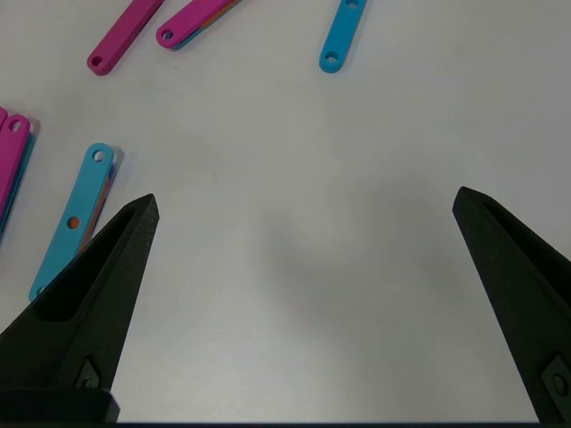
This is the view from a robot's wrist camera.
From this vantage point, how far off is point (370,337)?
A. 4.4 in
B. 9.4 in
B
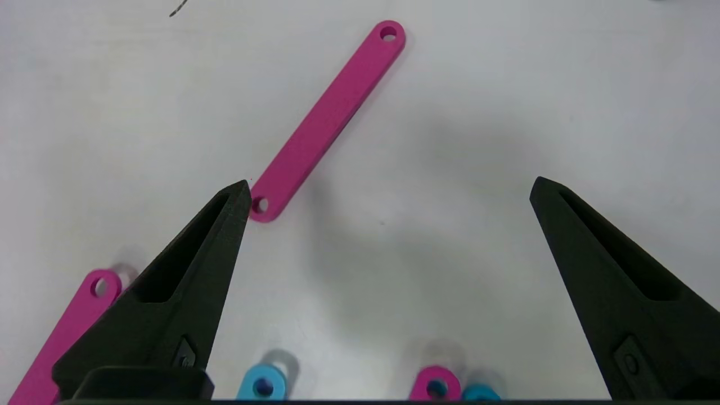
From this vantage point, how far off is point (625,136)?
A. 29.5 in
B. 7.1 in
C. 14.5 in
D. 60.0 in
B
